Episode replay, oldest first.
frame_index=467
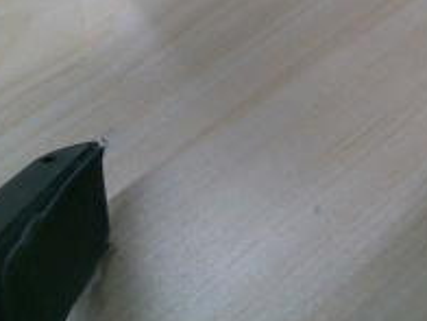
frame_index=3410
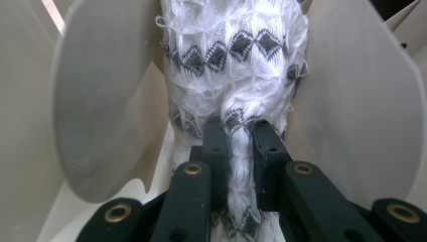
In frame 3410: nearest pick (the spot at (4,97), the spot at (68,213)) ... spot at (4,97)
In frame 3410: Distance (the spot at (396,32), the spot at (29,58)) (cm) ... 22.1
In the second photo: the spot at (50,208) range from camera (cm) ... 16.7
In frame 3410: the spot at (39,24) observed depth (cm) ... 12.7
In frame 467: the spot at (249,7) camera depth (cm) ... 13.3
